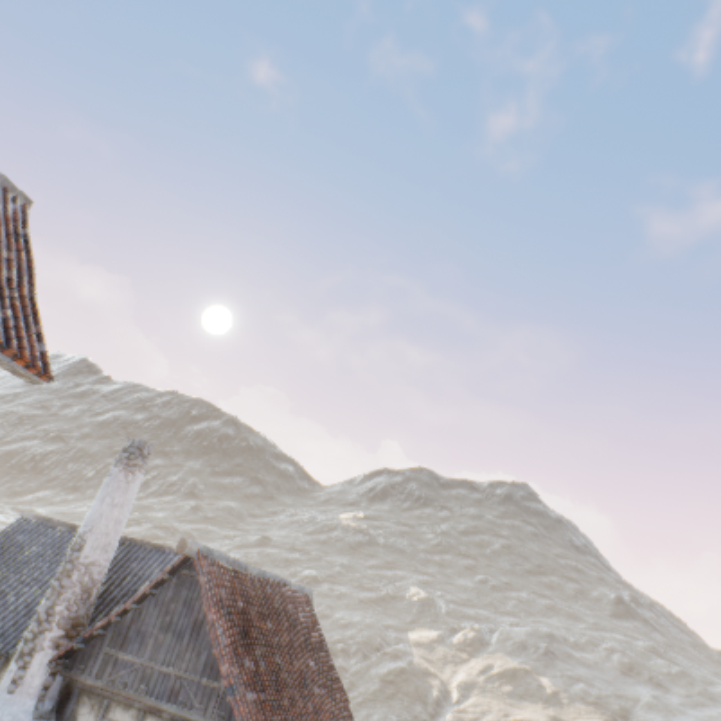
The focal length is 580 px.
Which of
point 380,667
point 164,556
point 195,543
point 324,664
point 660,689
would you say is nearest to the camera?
point 195,543

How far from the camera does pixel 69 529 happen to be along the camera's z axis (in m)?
17.0

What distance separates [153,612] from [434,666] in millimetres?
48273

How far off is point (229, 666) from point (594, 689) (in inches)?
2125

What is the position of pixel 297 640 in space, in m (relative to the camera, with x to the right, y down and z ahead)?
(-1.66, 7.60, 15.74)

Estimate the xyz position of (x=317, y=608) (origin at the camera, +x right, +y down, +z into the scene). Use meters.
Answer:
(-4.39, 26.13, 61.08)

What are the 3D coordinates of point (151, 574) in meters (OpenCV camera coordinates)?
(-5.38, 5.56, 15.19)

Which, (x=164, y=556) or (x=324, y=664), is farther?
(x=324, y=664)

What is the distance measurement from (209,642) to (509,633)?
5978 cm

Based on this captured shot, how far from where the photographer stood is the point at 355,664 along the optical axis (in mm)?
50683

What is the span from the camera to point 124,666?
470 inches

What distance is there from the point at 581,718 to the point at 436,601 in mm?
24650

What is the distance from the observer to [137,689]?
1167cm

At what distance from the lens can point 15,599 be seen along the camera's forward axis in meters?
14.6

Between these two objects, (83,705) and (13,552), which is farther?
(13,552)

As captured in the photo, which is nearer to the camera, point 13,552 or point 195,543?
point 195,543

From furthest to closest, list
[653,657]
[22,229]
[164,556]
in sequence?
[653,657], [164,556], [22,229]

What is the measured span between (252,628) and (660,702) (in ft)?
185

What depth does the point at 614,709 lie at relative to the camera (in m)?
49.2

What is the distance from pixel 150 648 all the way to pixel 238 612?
191cm

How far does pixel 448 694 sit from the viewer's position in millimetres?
48663

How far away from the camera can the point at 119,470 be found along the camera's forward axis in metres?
13.9

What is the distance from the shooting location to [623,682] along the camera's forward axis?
56835mm
